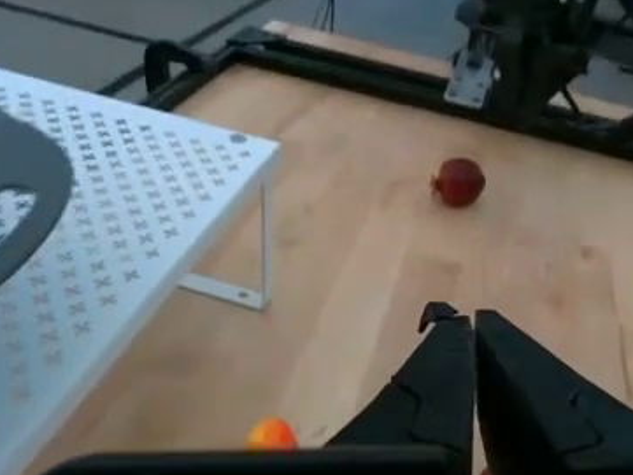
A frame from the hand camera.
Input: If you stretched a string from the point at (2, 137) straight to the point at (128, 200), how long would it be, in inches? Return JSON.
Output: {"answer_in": 4.5}
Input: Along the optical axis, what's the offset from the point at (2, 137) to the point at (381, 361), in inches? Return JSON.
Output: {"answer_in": 8.3}
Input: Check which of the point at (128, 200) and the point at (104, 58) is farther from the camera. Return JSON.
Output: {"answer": "point at (104, 58)"}
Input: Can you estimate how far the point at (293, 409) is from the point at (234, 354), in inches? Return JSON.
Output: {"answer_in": 2.4}
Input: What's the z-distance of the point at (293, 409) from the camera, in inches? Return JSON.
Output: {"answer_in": 14.5}
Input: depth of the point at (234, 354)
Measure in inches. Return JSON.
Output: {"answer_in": 15.8}
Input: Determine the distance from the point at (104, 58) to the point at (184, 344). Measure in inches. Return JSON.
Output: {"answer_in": 104.6}
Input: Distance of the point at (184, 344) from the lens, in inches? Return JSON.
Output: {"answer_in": 16.0}
